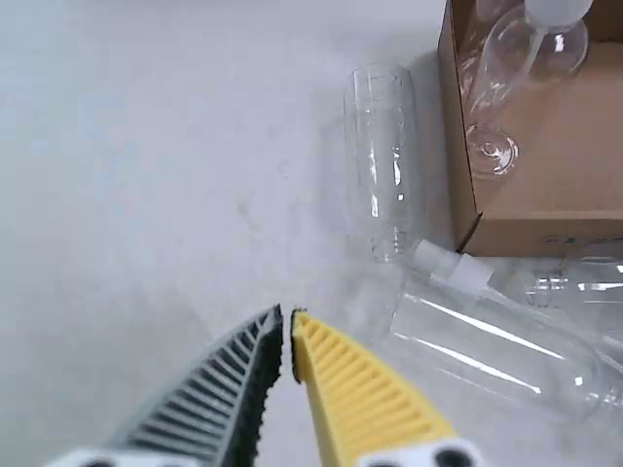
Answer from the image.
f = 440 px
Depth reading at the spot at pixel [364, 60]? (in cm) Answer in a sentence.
The distance between the lens and the spot at pixel [364, 60] is 28.8 centimetres.
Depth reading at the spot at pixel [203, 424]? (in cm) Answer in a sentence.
The distance between the lens and the spot at pixel [203, 424] is 8.5 centimetres.
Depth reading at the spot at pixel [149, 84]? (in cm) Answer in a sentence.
The distance between the lens and the spot at pixel [149, 84] is 29.6 centimetres.
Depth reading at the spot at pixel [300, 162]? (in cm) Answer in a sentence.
The distance between the lens and the spot at pixel [300, 162] is 26.6 centimetres.
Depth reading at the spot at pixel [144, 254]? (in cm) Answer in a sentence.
The distance between the lens and the spot at pixel [144, 254] is 25.3 centimetres.
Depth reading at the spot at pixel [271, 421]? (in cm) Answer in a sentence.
The distance between the lens and the spot at pixel [271, 421] is 21.6 centimetres.
